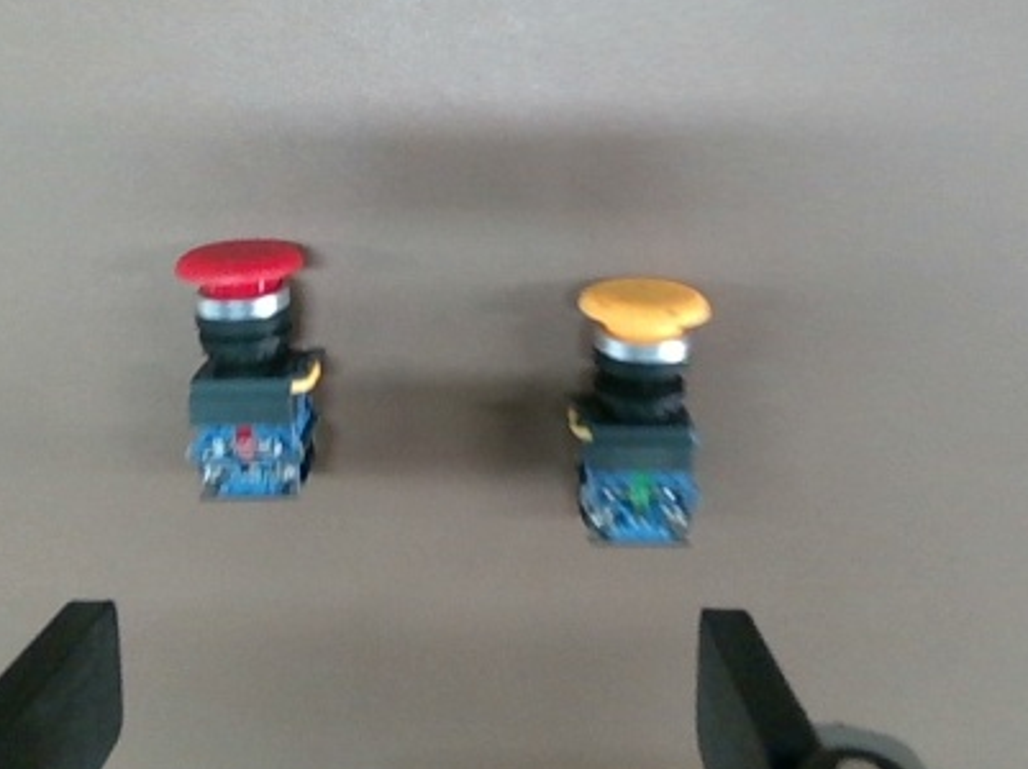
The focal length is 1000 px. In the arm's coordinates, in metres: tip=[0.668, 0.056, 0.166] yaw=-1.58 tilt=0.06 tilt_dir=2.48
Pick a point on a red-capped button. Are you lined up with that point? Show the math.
Red-capped button: at (234, 267)
Where the gripper would land: (465, 368)
Gap right in the image ≈ -0.067 m
Gap up in the image ≈ 0.039 m
Image right, in the arm's axes = (cos(yaw), sin(yaw)) = (cos(-1.58), sin(-1.58)) = (-0.009, -1.000)
Image up, in the arm's axes = (-sin(yaw), cos(yaw)) = (1.000, -0.009)
Move = gap right × image right + gap up × image up = -0.067 × (-0.009, -1.000) + 0.039 × (1.000, -0.009) = (0.040, 0.067) m
Target = tip + move = (0.668, 0.056) + (0.040, 0.067) = (0.708, 0.123) m
Length of the move = √(0.040² + 0.067²) = 0.078 m
Lined up (within 0.02 m)? 0.078 ≥ 0.02, so no
